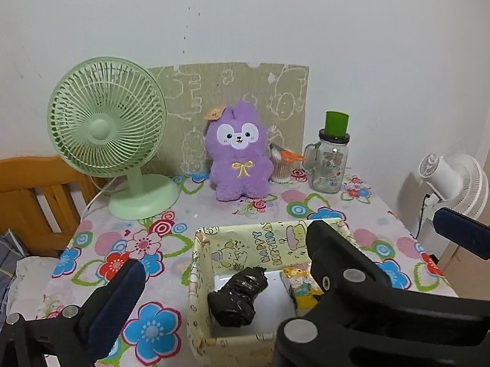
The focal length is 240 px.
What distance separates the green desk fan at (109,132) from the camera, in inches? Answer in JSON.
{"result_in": 12.6}
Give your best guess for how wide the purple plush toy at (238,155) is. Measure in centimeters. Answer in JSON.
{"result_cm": 12.8}
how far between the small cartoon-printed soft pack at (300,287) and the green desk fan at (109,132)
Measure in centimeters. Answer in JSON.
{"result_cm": 35.5}
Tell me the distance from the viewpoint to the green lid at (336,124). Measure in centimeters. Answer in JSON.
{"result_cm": 46.5}
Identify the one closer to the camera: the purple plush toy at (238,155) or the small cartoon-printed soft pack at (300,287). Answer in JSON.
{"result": "small cartoon-printed soft pack"}
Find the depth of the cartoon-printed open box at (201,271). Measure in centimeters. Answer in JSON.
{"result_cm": 25.1}
